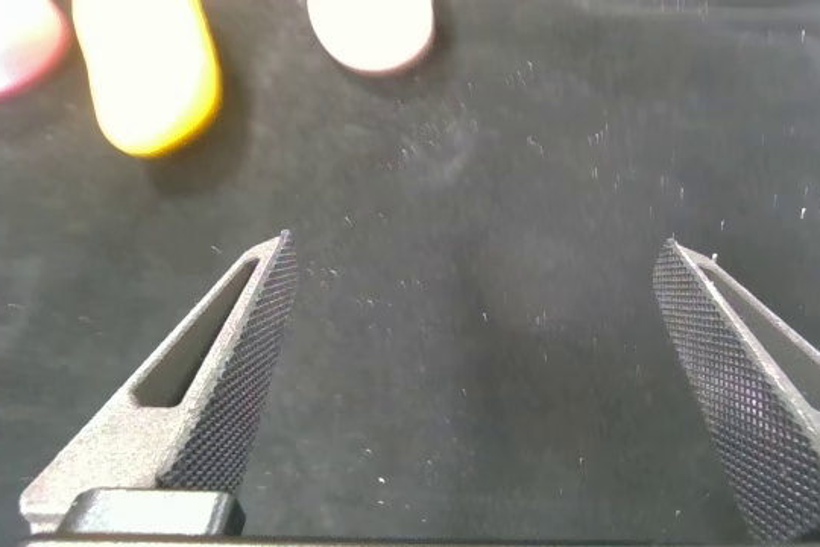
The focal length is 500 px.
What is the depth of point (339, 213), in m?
0.243
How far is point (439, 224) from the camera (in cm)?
23.8
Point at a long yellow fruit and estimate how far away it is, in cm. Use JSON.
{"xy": [143, 37], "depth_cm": 24.1}
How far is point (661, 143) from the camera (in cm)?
25.8
